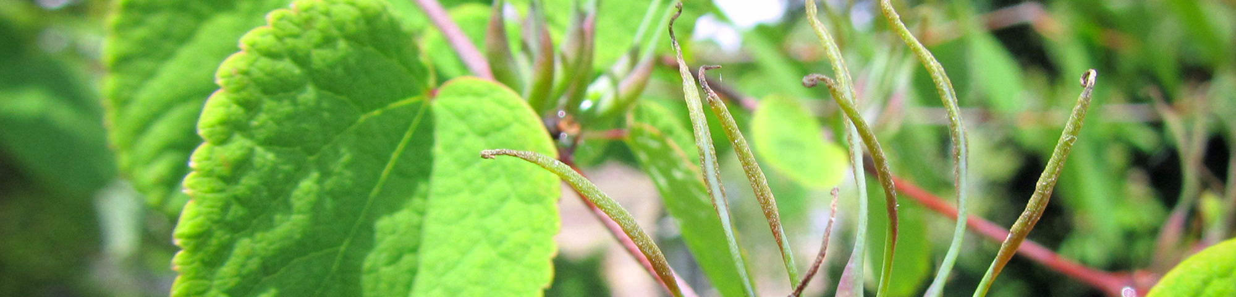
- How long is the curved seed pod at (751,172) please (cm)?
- 1.7 centimetres
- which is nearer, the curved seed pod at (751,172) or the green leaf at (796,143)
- the curved seed pod
